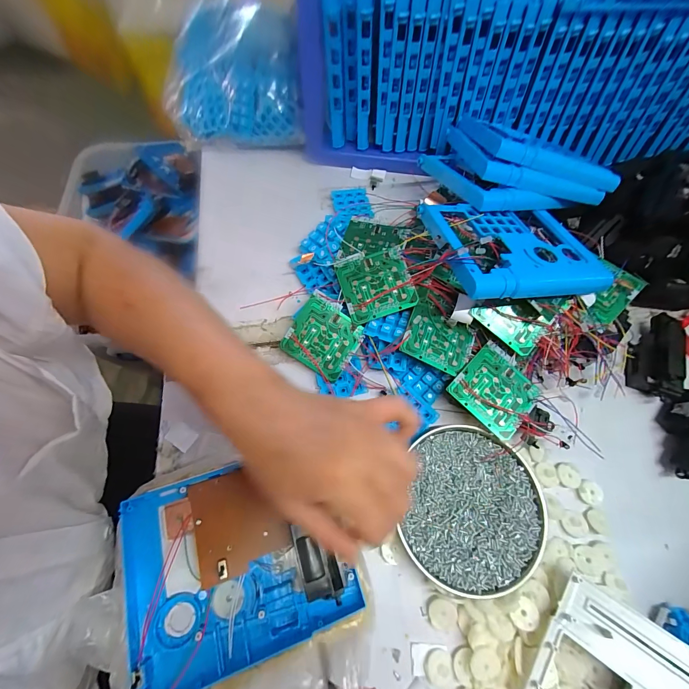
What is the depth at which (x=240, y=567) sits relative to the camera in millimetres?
247

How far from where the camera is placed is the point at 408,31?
0.355m

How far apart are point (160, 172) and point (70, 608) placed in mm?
865

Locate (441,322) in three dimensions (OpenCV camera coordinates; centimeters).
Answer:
(10.1, -2.3, 33.5)

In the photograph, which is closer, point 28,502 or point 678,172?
point 28,502

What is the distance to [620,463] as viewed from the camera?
1.119 ft

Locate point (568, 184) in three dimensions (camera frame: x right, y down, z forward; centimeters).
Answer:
(25.5, -18.2, 36.4)

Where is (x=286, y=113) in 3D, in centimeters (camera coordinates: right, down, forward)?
(-7.9, -31.6, 43.7)

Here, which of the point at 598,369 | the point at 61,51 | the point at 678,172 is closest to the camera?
the point at 598,369

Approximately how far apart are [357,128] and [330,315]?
0.300 m

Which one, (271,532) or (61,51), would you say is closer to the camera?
(271,532)

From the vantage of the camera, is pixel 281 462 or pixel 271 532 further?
pixel 271 532

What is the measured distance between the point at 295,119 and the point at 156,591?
0.540m

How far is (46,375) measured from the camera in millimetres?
239

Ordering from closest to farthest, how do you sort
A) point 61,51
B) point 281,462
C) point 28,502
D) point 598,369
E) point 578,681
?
point 281,462 < point 28,502 < point 578,681 < point 598,369 < point 61,51

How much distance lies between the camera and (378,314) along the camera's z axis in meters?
0.334

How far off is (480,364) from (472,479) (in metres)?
0.113

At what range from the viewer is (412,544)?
283 mm

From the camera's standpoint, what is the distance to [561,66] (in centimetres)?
37.8

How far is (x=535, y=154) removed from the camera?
0.340m

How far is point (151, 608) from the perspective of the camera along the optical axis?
23.5cm

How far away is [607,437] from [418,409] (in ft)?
0.693

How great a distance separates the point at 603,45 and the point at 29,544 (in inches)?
27.83
